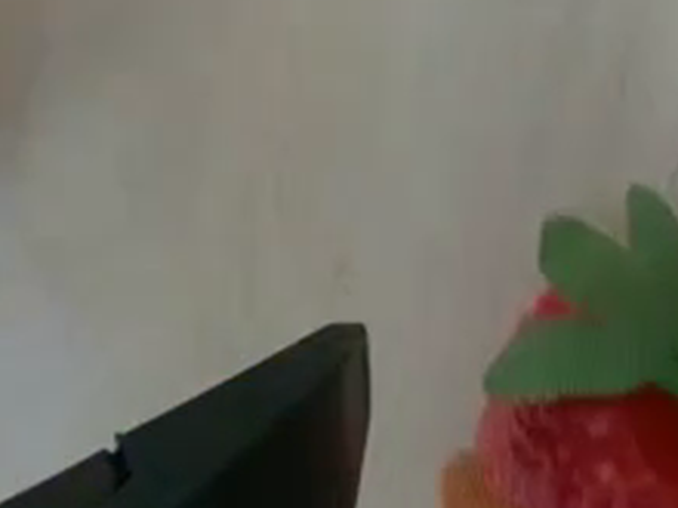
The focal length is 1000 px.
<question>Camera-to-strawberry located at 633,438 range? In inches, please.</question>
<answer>3.7 inches</answer>
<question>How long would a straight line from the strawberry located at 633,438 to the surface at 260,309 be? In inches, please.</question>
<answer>2.2 inches</answer>
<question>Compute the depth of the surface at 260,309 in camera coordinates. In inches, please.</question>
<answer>5.3 inches</answer>
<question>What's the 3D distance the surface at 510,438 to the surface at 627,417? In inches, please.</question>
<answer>0.5 inches</answer>
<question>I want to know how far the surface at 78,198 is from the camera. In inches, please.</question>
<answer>5.3 inches</answer>
